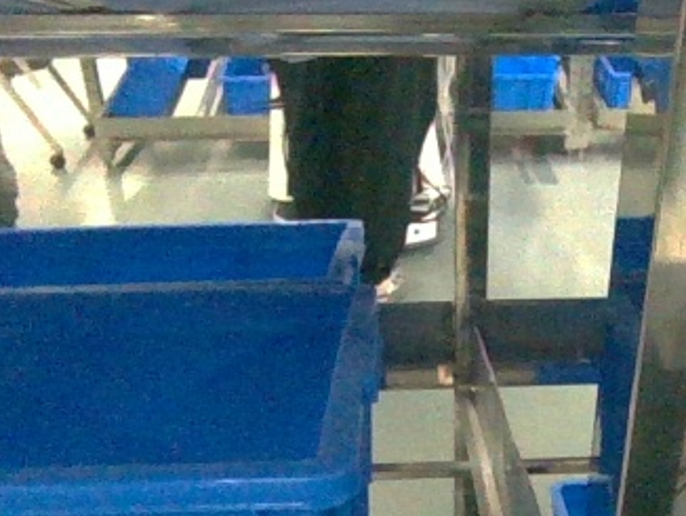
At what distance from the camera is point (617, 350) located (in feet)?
0.81

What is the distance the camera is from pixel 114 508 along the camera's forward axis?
33.8 cm

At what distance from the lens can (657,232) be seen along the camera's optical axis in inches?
8.08

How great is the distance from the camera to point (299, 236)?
96.0cm

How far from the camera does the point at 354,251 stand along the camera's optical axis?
86.2 cm

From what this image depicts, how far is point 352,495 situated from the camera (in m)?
0.34

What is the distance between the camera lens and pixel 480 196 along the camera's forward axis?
39.21 inches

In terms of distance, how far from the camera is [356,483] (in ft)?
1.12

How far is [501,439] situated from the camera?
75.2cm

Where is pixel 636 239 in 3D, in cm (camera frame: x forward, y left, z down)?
(22.1, -7.8, -0.6)
